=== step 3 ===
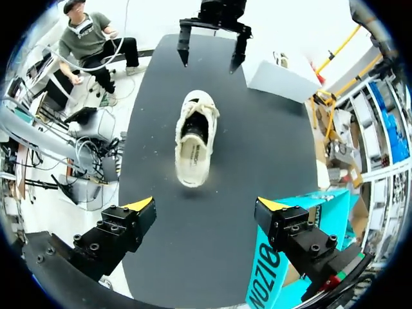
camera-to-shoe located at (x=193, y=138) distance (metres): 0.291
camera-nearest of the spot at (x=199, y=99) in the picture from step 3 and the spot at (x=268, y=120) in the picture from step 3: spot at (x=199, y=99) in the picture from step 3
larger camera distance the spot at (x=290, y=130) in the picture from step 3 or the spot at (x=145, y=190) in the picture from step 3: spot at (x=290, y=130) in the picture from step 3
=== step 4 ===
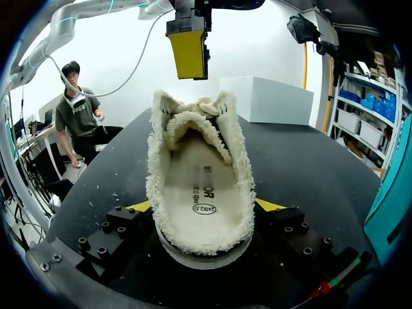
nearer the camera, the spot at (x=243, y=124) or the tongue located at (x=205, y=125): tongue located at (x=205, y=125)
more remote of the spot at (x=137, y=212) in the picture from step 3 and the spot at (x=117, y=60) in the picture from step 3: spot at (x=117, y=60) in the picture from step 3
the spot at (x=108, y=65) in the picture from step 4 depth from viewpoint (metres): 1.027
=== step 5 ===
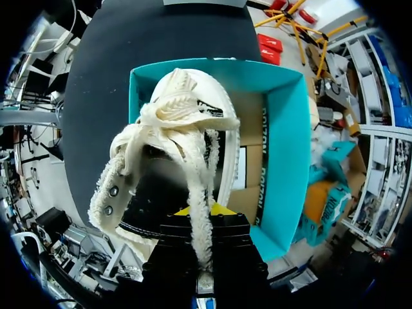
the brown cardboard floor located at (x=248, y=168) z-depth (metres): 0.344
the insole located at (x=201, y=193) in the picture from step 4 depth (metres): 0.110
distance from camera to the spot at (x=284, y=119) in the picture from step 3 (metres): 0.432
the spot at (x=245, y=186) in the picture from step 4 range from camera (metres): 0.086
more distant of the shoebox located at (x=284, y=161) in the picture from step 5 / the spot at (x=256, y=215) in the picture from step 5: spot at (x=256, y=215) in the picture from step 5
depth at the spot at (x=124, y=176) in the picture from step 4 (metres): 0.163
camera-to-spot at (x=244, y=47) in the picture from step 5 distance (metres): 0.302
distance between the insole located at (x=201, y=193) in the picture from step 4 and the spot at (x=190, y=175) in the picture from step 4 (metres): 0.023
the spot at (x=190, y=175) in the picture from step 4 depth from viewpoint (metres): 0.127
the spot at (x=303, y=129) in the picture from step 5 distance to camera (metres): 0.203
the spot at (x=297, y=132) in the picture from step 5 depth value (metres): 0.216
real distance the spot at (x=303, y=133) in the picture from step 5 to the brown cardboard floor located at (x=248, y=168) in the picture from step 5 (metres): 0.176
